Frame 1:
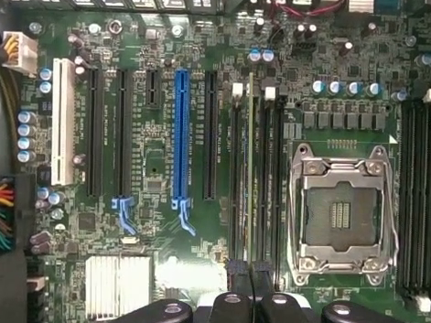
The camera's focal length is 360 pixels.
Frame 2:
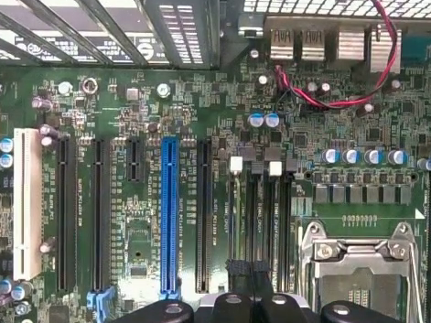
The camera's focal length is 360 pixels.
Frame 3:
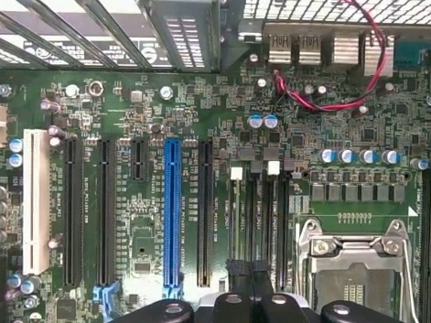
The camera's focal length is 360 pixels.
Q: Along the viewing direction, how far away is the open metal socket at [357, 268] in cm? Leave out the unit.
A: 22.4
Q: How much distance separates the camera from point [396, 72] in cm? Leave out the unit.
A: 22.5
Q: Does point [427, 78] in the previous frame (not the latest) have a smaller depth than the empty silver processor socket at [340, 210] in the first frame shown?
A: Yes
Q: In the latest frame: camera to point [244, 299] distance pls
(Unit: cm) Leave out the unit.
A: 10.9
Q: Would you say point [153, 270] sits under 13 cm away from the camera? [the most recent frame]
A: No
